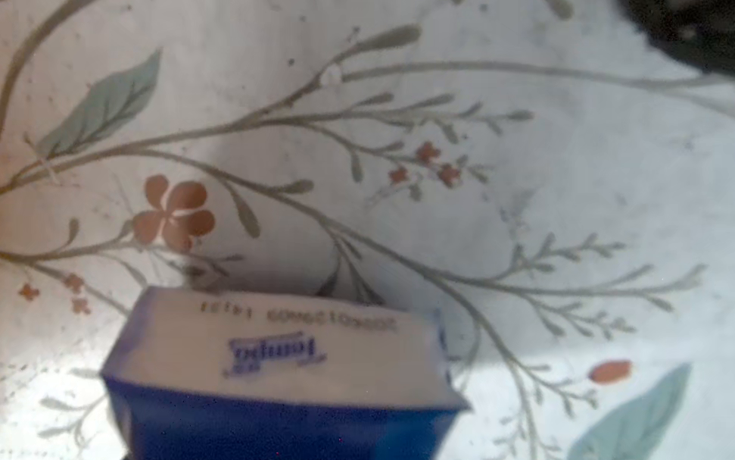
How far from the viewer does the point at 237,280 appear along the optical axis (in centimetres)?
10.1

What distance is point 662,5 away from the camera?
8.7 centimetres

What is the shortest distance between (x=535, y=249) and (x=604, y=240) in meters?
0.013

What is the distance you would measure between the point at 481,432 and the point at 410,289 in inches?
1.49

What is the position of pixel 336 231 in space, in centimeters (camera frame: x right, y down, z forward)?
(-0.7, 0.0, 9.9)

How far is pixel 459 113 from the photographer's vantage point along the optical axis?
0.093m

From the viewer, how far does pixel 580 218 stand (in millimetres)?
105

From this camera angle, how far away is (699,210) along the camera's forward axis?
108 mm

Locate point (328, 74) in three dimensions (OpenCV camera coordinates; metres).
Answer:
(-0.008, -0.026, 0.087)

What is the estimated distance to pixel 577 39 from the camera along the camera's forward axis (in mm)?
91

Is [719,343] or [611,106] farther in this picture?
[719,343]

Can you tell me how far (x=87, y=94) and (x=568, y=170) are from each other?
0.290ft

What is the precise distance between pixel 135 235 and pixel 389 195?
50 mm

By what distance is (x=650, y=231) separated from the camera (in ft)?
0.355

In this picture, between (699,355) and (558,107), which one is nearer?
(558,107)

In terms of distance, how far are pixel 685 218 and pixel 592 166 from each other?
2.1 centimetres

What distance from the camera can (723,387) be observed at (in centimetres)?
12.5

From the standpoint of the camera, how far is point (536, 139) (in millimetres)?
97

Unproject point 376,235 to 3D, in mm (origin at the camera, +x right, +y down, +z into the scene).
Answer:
(1, 1, 101)

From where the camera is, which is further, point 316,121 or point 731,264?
point 731,264
